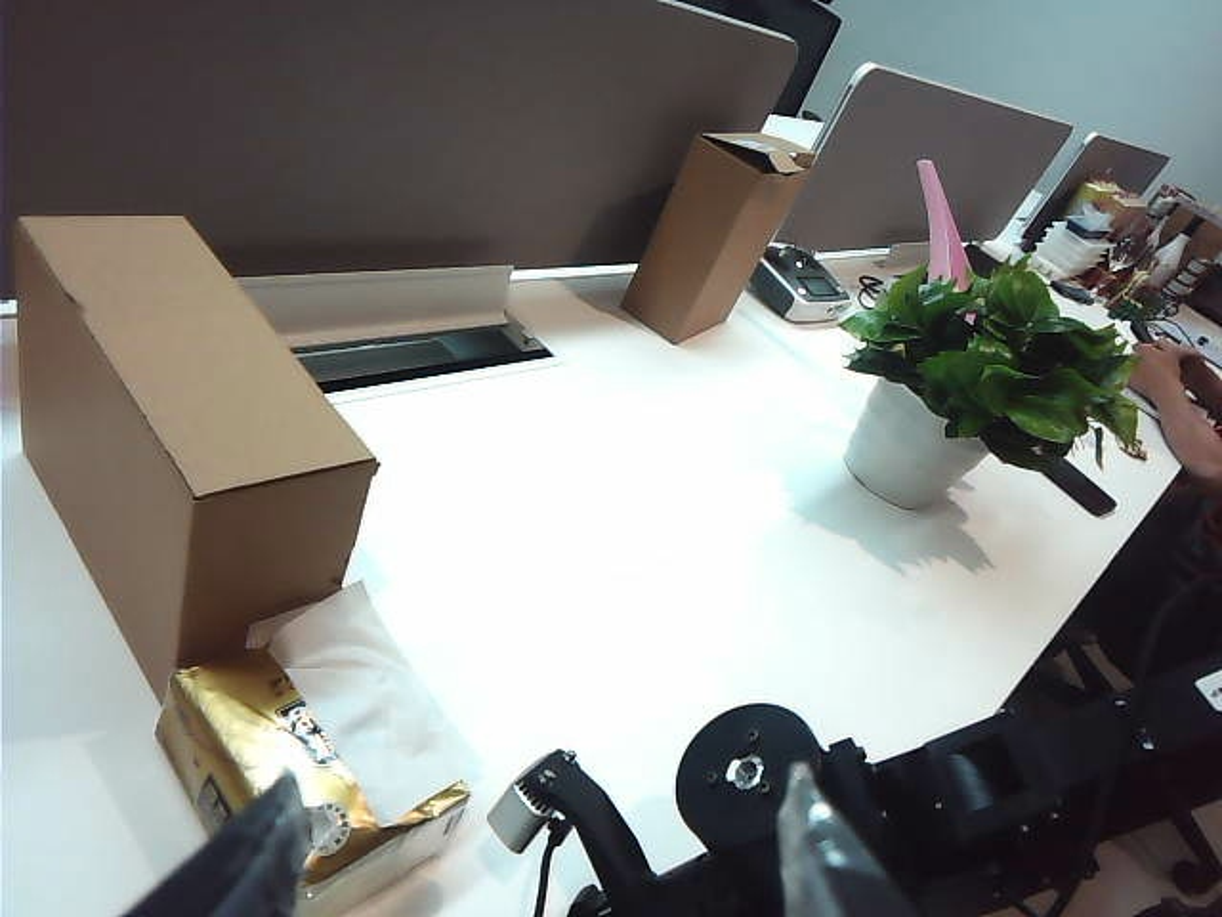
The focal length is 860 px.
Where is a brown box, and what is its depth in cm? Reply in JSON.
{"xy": [184, 442], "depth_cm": 40.1}
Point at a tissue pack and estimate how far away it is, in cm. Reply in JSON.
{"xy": [306, 755], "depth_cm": 42.5}
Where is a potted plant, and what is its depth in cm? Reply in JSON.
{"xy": [965, 383], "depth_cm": 86.8}
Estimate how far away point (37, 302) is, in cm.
48.3
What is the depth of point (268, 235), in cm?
76.6
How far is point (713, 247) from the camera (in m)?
1.048
